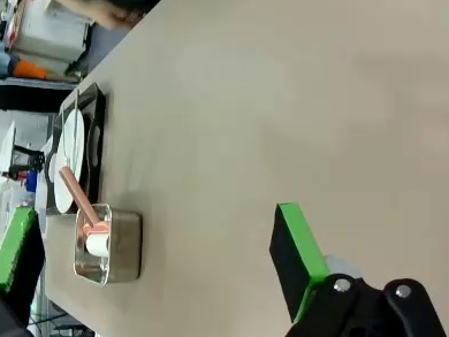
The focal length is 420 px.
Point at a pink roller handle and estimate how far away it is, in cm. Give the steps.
Location: (80, 198)
Endpoints: (62, 167), (95, 225)
Size in pixels = sqrt((95 - 62)**2 + (225 - 167)**2) = 67 px
True size ~ 11.0 cm
Distance = focal length * true size / size in pixels = 420 * 11.0 / 67 = 69.0 cm
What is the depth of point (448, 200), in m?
0.23
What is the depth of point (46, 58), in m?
4.56
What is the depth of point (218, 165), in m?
0.47
